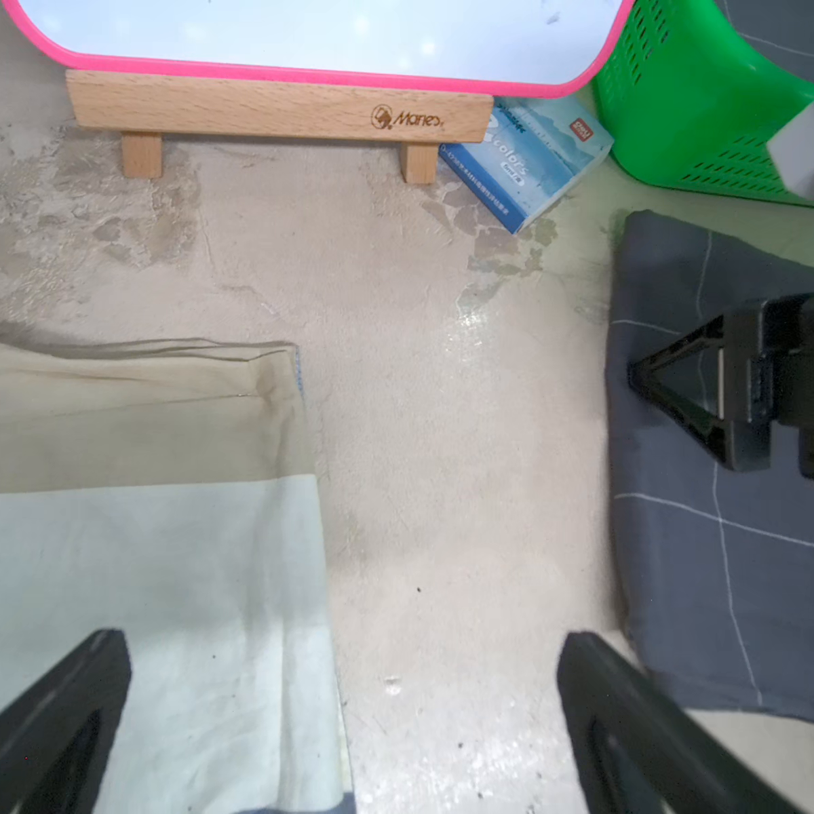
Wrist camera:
The remaining forward travel before the fingers are even with the bright green perforated plastic basket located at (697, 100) is 21.6 cm.
Measured from the fingertips, the wooden block located at (146, 103) is 21.5 cm away.
Before approaching the bright green perforated plastic basket, the arm must first move 18.3 cm right and 11.0 cm up.
